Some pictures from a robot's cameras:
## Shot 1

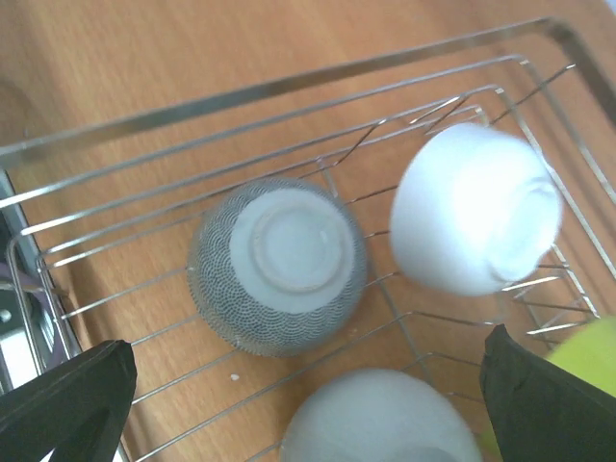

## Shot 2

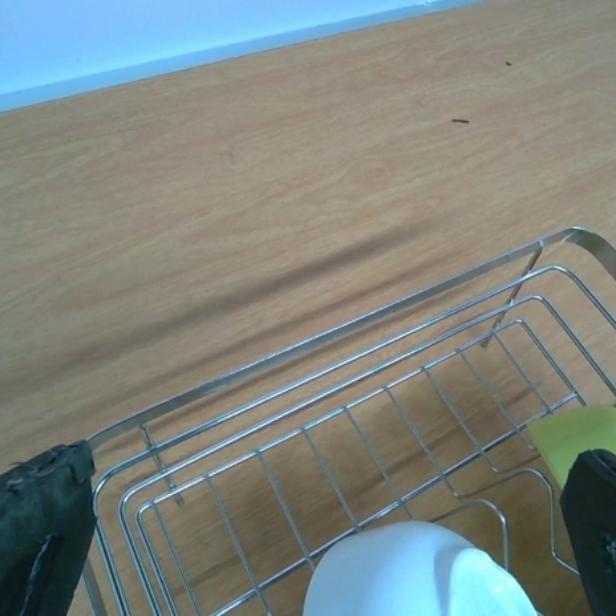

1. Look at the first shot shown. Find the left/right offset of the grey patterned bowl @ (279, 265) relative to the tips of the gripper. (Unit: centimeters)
left 1.5
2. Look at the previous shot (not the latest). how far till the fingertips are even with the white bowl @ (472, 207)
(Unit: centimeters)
11.1
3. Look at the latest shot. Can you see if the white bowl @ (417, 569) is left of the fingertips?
Nope.
